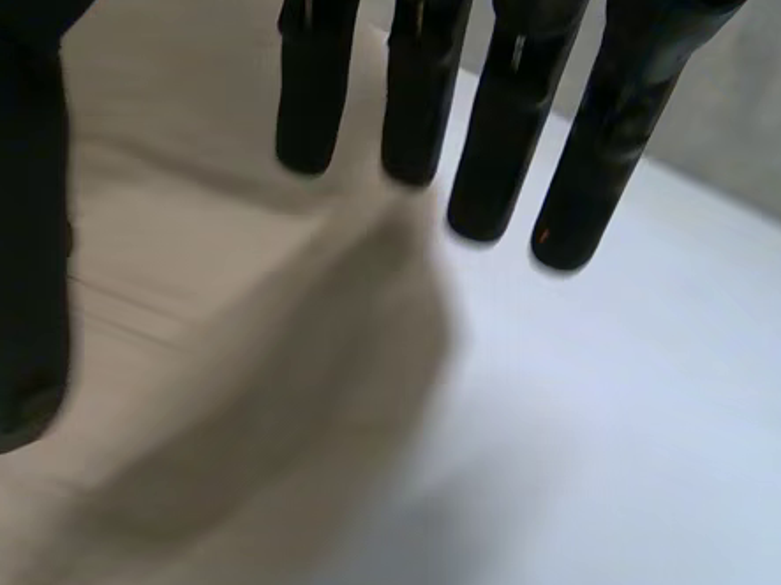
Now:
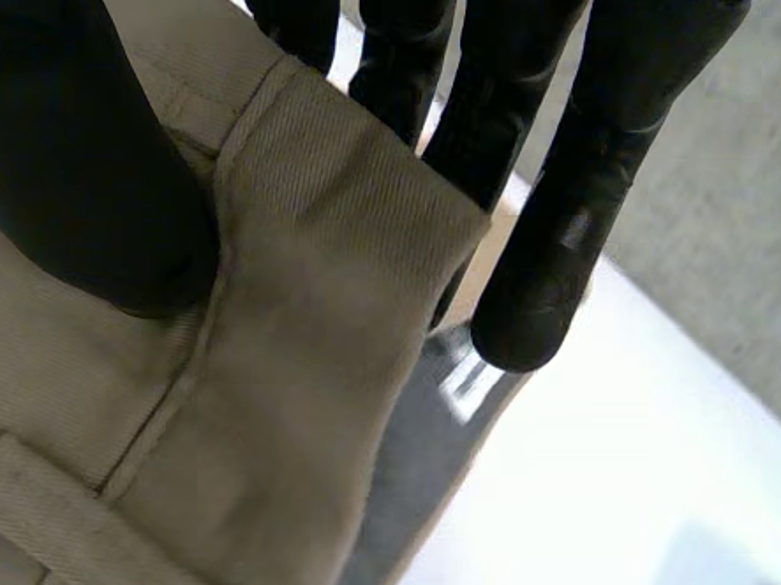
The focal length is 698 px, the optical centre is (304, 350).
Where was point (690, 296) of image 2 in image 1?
out of view
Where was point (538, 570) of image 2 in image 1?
out of view
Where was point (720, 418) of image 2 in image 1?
out of view
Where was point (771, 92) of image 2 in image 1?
out of view
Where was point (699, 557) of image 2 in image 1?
out of view
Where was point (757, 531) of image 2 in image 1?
out of view
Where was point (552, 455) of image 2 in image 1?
out of view
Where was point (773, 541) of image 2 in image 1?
out of view
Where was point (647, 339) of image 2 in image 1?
out of view
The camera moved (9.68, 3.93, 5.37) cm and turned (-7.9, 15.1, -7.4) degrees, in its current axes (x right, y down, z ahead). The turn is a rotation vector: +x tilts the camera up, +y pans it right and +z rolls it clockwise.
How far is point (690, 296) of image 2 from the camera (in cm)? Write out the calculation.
Match in image 1: out of view, so can't triangulate
Depth by eye ≈ 56.6 cm
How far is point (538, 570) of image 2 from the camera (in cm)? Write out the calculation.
Match in image 1: out of view, so can't triangulate
Depth by eye ≈ 25.8 cm
